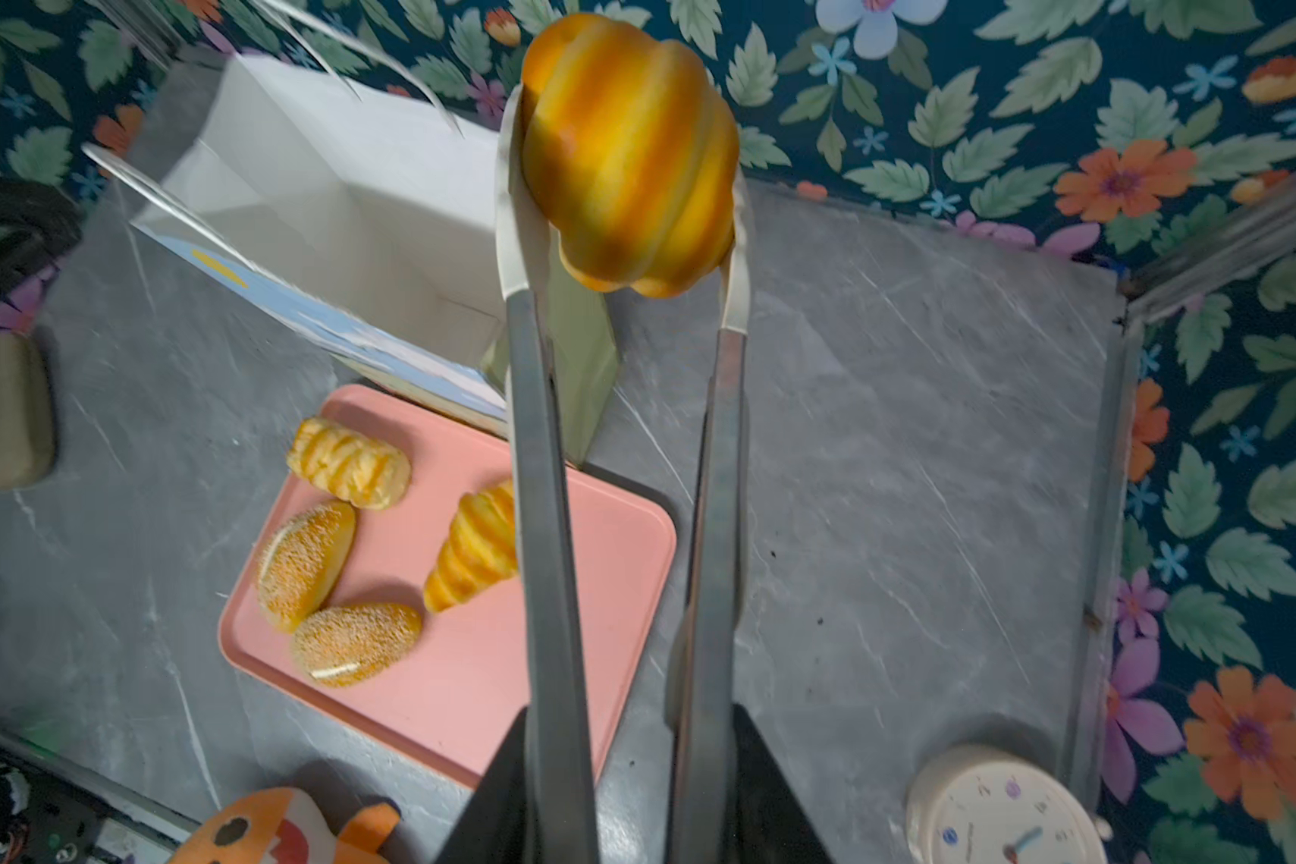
[request] To find the croissant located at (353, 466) in a copy of this photo flipped top-to-bottom, should you look on the right or left?
[reply] Left
[request] Would the centre of the photo get closer to the croissant if the croissant were nudged slightly leftward?
[reply] No
